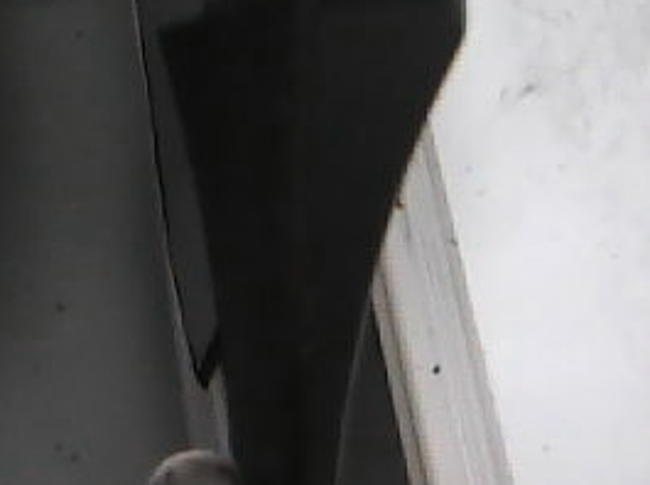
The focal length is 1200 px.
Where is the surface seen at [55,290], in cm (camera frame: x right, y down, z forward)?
(-26.2, 4.6, 114.6)

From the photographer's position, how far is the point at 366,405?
0.300 metres

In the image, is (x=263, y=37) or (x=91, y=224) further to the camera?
(x=91, y=224)

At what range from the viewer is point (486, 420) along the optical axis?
0.282 meters

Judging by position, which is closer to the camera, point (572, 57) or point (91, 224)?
point (572, 57)

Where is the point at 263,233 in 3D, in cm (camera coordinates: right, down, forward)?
(-0.7, -0.1, 13.7)

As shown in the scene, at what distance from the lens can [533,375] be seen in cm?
28.0

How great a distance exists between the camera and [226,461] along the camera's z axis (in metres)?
0.151

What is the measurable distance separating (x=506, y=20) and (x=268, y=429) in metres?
0.187

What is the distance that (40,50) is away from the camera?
4.040 ft

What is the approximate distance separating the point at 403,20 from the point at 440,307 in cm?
16.8

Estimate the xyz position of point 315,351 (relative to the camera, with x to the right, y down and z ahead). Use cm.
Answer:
(-0.1, 1.3, 13.9)

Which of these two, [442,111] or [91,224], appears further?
[91,224]

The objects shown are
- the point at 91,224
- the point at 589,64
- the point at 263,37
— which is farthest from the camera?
the point at 91,224

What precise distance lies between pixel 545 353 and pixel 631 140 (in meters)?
0.052

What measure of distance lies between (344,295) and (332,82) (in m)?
0.025

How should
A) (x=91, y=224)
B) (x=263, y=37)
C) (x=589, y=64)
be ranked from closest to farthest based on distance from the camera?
(x=263, y=37) → (x=589, y=64) → (x=91, y=224)

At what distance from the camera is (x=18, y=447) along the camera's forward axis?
1.090m

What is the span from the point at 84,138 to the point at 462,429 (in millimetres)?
964

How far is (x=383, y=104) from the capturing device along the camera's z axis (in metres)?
0.134

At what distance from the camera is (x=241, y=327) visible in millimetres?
146

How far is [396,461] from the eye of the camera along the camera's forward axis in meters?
0.294

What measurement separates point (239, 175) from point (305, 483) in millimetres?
38
